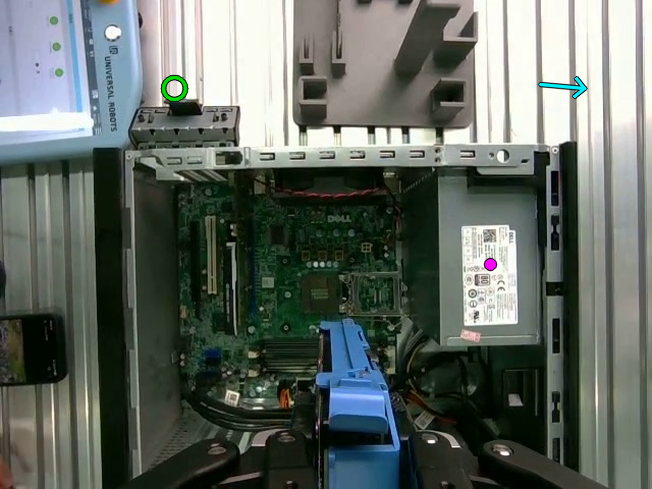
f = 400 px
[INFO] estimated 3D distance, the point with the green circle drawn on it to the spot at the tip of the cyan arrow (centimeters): 47.9
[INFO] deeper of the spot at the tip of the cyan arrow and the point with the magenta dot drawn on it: spot at the tip of the cyan arrow
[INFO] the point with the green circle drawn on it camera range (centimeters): 46.3
